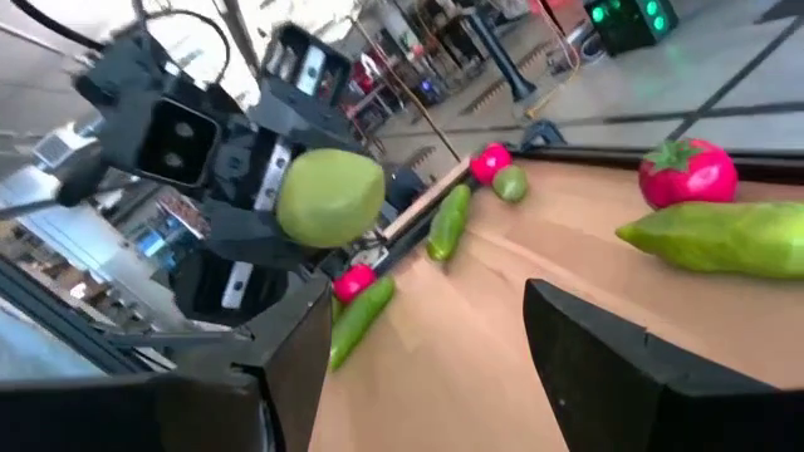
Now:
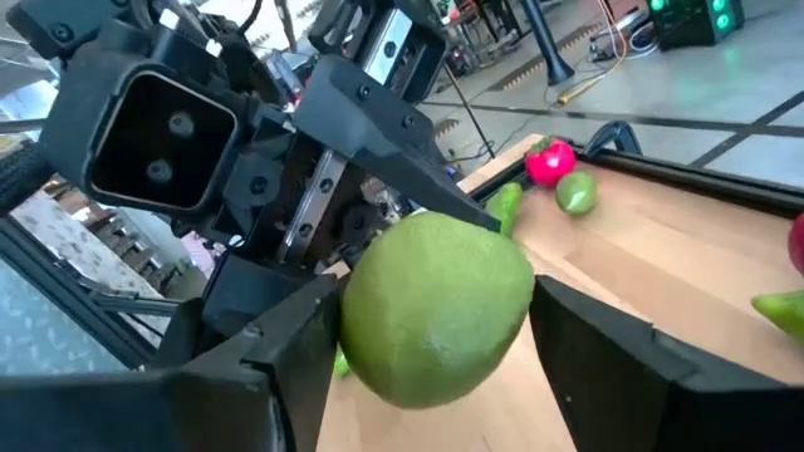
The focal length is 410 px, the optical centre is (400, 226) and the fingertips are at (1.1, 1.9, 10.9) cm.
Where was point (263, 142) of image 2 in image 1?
[236, 138]
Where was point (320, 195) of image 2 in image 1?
[277, 169]
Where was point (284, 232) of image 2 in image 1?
[255, 199]
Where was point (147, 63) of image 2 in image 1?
[163, 93]
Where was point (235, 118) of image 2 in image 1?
[217, 125]
